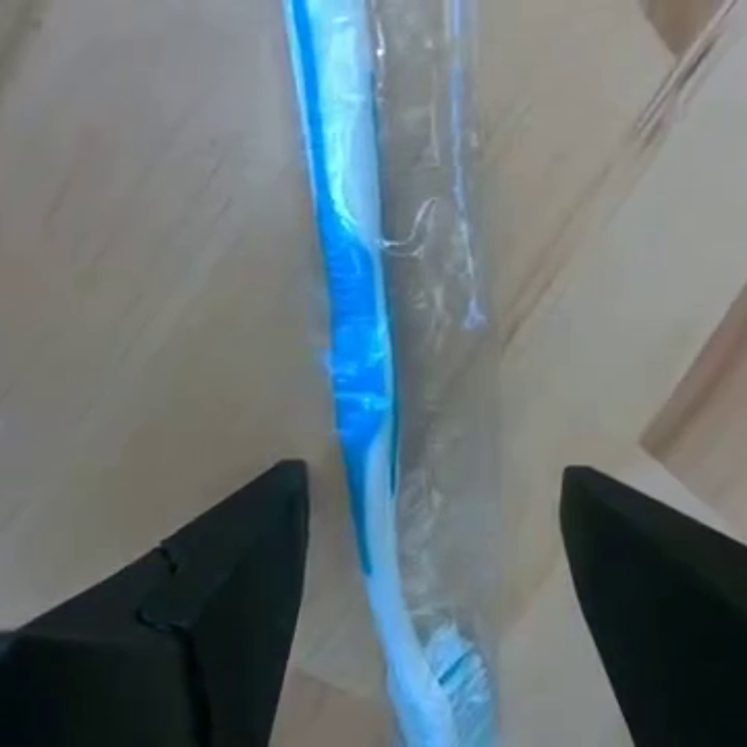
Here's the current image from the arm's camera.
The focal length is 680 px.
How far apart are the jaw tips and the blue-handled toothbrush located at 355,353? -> about 3.1 cm
